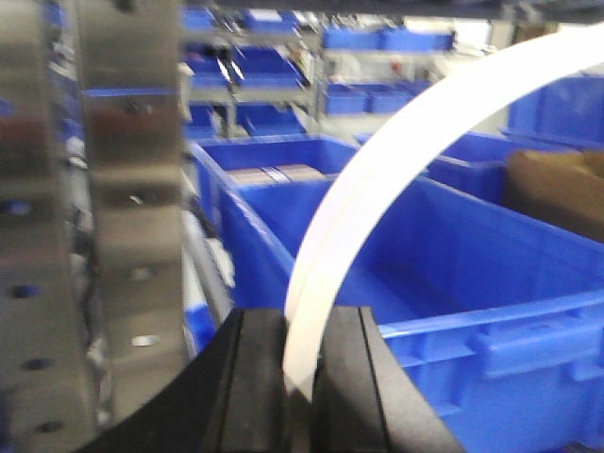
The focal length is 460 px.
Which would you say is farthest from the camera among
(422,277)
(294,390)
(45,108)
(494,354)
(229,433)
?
(422,277)

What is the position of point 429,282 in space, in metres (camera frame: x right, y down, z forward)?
(0.211, 0.118, 0.727)

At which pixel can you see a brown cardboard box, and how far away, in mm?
(557,189), 687 mm

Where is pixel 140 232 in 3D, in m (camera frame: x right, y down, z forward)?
(-0.092, 0.016, 0.280)

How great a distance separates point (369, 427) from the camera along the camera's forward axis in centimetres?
7.1

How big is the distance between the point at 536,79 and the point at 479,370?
1.013 ft

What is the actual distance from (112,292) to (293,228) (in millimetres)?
490

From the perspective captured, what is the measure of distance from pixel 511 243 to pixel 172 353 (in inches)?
17.15

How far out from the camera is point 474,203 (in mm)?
621

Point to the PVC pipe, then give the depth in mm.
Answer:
[377, 160], 93 mm

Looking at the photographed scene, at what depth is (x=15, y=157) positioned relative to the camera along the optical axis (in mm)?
226

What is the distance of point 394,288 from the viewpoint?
2.377 ft

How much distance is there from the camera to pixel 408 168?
0.091 meters

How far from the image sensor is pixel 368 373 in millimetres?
84

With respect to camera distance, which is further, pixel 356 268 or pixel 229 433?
pixel 356 268

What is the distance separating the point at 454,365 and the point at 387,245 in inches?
17.29

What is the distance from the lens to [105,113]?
0.247 m

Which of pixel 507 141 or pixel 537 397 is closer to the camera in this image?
pixel 537 397

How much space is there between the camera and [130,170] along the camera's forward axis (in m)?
0.265

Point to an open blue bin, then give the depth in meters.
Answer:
(491, 326), 0.345 meters
